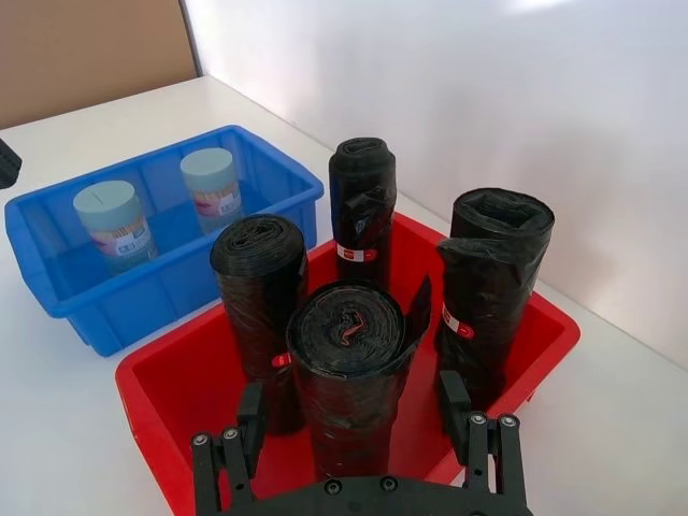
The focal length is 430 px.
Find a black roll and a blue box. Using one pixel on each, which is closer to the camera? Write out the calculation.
Black roll: at (346, 355), depth ≈ 14.9 cm
Blue box: at (65, 302), depth ≈ 29.3 cm
Compare the depths: 14.9 < 29.3
Closer: black roll
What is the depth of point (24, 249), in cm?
32.5
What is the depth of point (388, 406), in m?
0.163
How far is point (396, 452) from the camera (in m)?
0.282
